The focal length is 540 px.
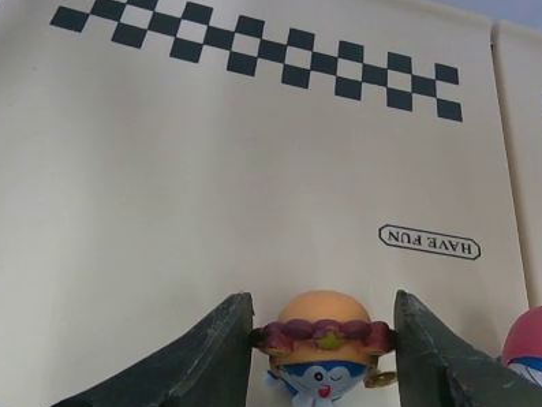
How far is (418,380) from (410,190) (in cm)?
11.4

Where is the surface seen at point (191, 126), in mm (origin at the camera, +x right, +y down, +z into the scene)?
(-31, -30, 219)

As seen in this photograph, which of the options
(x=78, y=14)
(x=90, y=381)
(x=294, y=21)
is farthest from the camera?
(x=294, y=21)

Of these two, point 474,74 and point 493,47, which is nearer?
point 474,74

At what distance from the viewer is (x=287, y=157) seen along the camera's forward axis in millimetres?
218

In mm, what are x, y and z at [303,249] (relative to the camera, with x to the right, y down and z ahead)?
(12, 17, 194)

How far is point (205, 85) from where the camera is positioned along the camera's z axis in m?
0.232

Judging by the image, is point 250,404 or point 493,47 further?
point 493,47

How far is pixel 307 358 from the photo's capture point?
138 millimetres

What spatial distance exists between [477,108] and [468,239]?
0.077 meters

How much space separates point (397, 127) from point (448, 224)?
0.052 m

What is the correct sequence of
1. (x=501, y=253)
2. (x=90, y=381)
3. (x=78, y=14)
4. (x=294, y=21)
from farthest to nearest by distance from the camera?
1. (x=294, y=21)
2. (x=78, y=14)
3. (x=501, y=253)
4. (x=90, y=381)

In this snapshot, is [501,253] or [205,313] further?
[501,253]

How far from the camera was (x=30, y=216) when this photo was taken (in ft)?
0.602

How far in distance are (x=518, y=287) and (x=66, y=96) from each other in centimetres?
19.0

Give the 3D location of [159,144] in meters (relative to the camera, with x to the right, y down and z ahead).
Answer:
(-0.042, -0.022, 0.211)

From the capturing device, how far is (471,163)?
232 millimetres

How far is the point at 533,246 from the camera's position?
0.694 ft

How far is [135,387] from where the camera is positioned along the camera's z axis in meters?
0.084

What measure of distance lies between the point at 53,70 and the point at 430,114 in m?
0.161

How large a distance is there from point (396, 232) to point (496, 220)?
0.153 ft

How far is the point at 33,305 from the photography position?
0.547 feet

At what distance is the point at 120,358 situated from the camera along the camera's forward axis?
0.530ft
